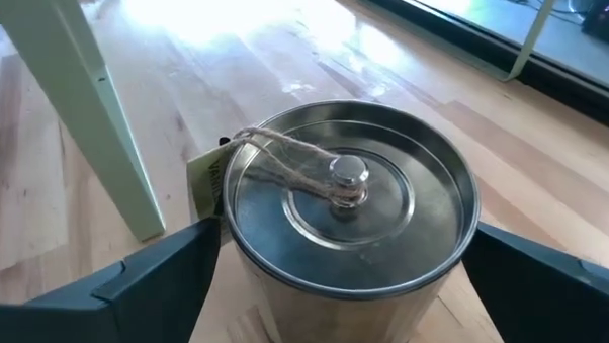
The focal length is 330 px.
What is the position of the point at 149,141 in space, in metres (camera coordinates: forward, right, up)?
(0.251, -0.117, 0.023)

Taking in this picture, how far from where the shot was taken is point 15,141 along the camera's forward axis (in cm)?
25.6

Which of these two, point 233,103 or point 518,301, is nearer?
point 518,301

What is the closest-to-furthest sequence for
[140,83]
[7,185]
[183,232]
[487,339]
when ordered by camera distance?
1. [183,232]
2. [487,339]
3. [7,185]
4. [140,83]

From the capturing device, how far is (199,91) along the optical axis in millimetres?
293

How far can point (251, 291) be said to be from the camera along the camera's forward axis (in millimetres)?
168

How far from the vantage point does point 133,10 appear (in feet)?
1.40

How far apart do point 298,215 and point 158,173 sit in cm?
16.5

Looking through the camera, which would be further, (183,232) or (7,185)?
(7,185)

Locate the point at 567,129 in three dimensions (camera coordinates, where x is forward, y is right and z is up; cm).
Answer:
(24.2, 20.1, 3.3)

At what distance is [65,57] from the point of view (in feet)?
0.37

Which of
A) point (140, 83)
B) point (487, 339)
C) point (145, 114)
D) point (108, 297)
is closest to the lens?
point (108, 297)

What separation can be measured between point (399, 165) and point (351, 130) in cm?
2.2

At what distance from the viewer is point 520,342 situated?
7.8 centimetres

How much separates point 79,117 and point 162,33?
0.963 ft

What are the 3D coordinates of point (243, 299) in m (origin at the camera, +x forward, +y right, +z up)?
(0.165, -0.031, -0.065)

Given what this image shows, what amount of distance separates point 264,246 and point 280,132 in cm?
4.2

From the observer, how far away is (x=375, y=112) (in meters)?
0.12

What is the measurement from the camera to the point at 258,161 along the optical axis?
0.11 meters

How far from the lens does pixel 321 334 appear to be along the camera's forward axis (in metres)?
0.10

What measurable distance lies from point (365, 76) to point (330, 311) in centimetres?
25.4

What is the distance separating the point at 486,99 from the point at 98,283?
29.4cm

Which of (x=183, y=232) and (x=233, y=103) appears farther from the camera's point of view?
(x=233, y=103)
